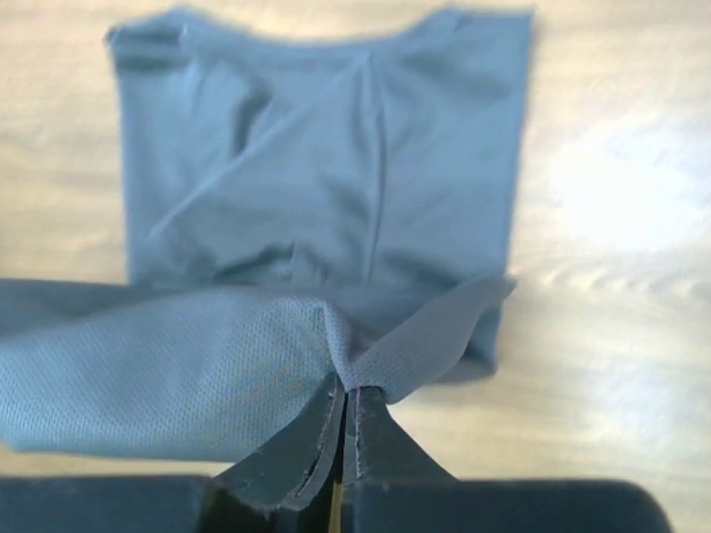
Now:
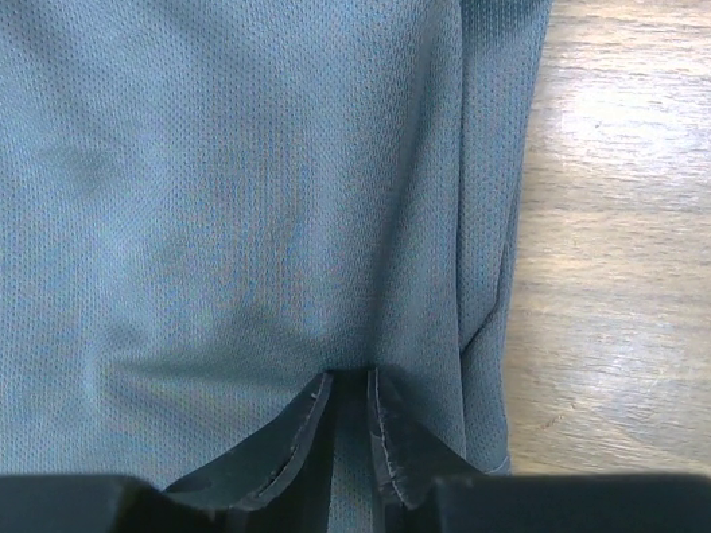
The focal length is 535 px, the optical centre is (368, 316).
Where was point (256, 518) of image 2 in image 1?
on the gripper
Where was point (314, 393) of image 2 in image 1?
on the gripper
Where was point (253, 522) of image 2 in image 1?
on the gripper
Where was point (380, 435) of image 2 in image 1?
on the gripper
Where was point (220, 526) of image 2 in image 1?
on the gripper
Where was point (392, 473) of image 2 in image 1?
on the gripper
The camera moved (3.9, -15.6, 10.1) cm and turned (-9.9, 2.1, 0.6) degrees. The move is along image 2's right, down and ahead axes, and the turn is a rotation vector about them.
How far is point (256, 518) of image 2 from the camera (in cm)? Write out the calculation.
Match in image 1: it moves with the camera, so can't triangulate
Depth: about 5.2 cm
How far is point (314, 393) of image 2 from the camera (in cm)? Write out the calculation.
Match in image 1: it moves with the camera, so can't triangulate
Depth: about 12.4 cm
